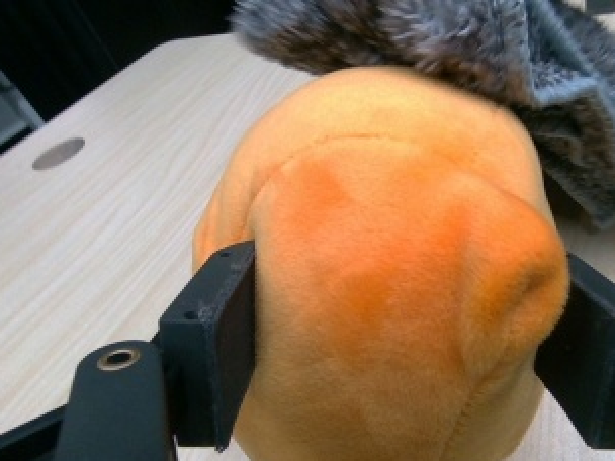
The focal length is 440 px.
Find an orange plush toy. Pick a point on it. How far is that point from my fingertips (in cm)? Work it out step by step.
Where the fingertips would meet: pixel (387, 272), depth: about 11.4 cm
Orange plush toy: pixel (381, 273), depth: about 7.3 cm
Ahead = object depth - fingertip depth = 7.3 - 11.4 = -4.1 cm
Right of the fingertips: about -0.4 cm
Down from the fingertips: about -0.2 cm
Straight-line distance = sqrt(ahead^2 + right^2 + down^2) = sqrt((-4.1)^2 + (-0.4)^2 + (-0.2)^2) = 4.1 cm
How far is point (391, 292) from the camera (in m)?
0.073
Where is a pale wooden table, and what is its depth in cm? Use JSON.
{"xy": [45, 265], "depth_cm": 28.2}
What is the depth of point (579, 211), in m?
0.209
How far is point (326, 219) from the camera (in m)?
0.078
